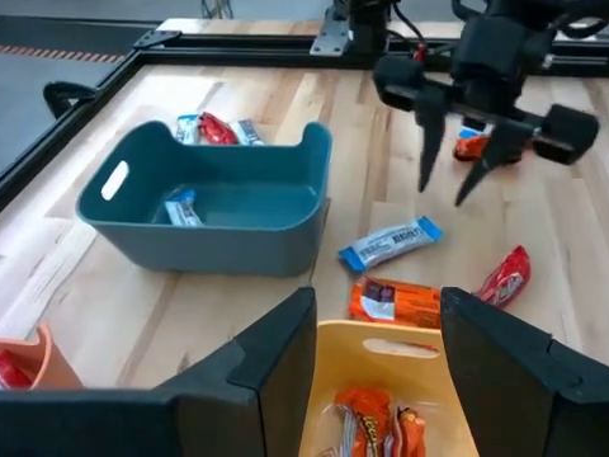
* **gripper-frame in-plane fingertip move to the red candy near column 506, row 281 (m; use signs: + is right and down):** +0.122, +0.095
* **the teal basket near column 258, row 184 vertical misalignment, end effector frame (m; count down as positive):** +0.047
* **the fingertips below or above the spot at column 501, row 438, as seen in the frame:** above
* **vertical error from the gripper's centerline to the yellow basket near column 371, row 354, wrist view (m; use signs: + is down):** +0.108
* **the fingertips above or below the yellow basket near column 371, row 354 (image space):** above
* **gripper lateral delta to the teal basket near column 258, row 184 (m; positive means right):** -0.101
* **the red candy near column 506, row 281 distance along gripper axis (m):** 0.202
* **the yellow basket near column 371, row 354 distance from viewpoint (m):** 0.262
